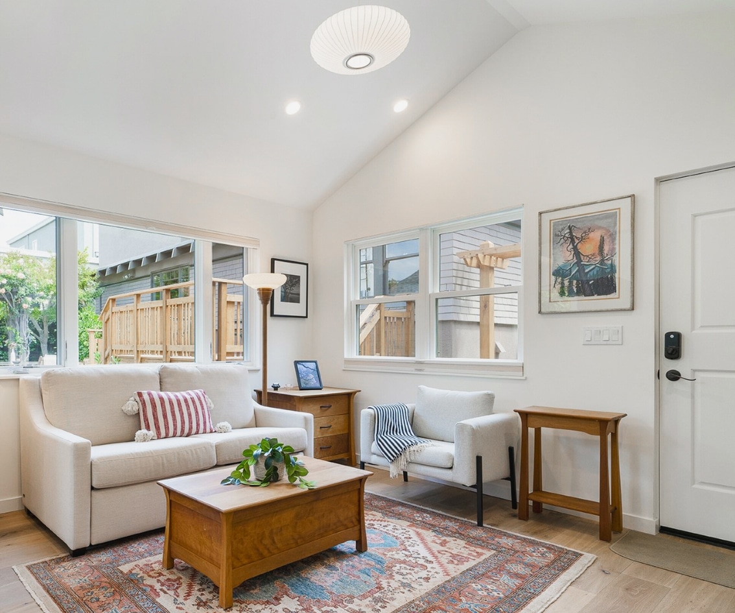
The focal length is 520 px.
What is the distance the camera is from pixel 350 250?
4742 mm

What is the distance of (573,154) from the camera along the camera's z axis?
10.6ft

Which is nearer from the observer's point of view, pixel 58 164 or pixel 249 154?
pixel 58 164

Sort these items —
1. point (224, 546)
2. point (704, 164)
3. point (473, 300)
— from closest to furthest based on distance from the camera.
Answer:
point (224, 546) → point (704, 164) → point (473, 300)

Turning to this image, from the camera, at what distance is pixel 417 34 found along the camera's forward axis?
332 cm

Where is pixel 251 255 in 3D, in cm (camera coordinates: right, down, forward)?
(-100, -44, 452)

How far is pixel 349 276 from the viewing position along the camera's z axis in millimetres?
4750

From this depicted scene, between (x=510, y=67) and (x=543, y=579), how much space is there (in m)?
3.13

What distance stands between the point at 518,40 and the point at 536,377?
227 centimetres

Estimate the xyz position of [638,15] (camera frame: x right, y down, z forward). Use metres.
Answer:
(1.54, -1.65, 2.95)

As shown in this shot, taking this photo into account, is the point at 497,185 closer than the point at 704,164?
No

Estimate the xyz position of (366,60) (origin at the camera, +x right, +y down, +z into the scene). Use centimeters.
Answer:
(0, -110, 233)

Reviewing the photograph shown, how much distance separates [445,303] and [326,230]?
57.4 inches

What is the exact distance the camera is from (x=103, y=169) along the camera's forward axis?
11.7 feet

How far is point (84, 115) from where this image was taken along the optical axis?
3.18 metres

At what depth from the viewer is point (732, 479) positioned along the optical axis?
2.68 m

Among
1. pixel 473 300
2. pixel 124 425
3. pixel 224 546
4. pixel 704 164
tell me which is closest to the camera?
pixel 224 546

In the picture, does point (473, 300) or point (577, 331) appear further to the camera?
point (473, 300)

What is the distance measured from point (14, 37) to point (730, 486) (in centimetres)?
429

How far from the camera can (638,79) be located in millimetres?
2986

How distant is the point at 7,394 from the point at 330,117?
280cm

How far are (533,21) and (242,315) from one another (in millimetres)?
3109

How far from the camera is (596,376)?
122 inches
